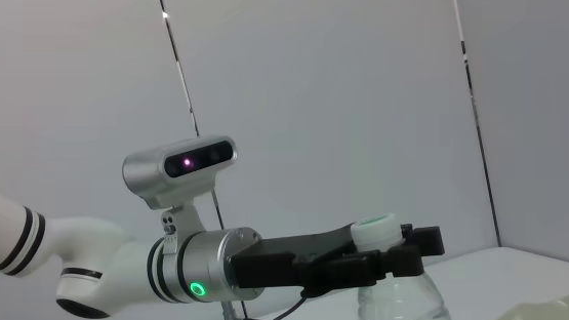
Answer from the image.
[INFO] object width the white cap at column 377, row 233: 22 mm
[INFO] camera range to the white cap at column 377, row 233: 406 mm
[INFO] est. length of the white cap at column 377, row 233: 32 mm
